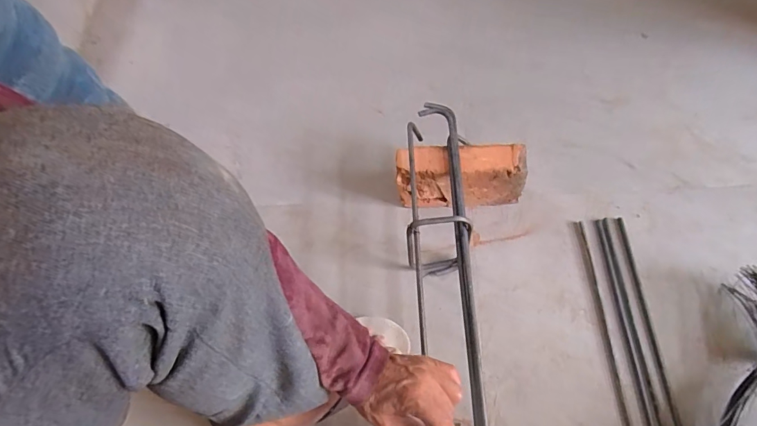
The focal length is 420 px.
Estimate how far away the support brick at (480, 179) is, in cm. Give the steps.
Endpoints: (396, 178), (526, 175)
Actual span ≈ 20.5 cm
Apparent span = √((526 − 396)² + (178 − 175)²) = 130 px
Distance = focal length × actual span / apparent span = 420 × 20.5 / 130 = 66.2 cm
